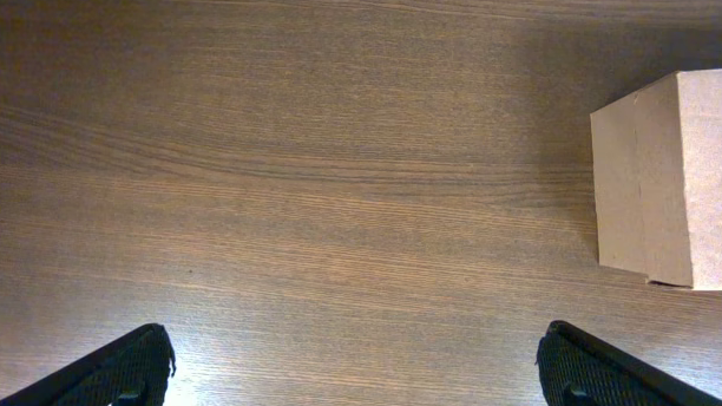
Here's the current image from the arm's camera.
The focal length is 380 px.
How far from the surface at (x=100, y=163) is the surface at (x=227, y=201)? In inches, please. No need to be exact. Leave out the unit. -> 5
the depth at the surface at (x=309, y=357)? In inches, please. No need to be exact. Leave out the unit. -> 13
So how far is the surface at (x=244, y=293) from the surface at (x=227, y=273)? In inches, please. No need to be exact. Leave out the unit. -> 1
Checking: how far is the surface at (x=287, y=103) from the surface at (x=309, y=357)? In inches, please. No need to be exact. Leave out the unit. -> 9
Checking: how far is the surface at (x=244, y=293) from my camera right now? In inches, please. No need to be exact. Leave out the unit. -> 14
